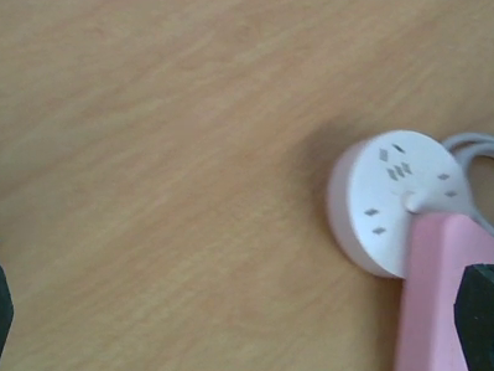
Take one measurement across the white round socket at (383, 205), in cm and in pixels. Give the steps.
Physical span ≈ 10.3 cm
Edges: (340, 246), (444, 148)
Span in the image = √((444 − 340)² + (246 − 148)²) = 143 px
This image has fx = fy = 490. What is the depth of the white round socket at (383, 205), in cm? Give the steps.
Distance = focal length × physical span / span in the image = 490 × 10.3 / 143 = 35.3 cm
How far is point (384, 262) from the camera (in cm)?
30.8
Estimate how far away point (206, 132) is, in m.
0.374
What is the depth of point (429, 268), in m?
0.294
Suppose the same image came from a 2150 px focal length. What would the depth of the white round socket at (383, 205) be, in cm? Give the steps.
Distance = focal length × physical span / span in the image = 2150 × 10.3 / 143 = 154.9 cm
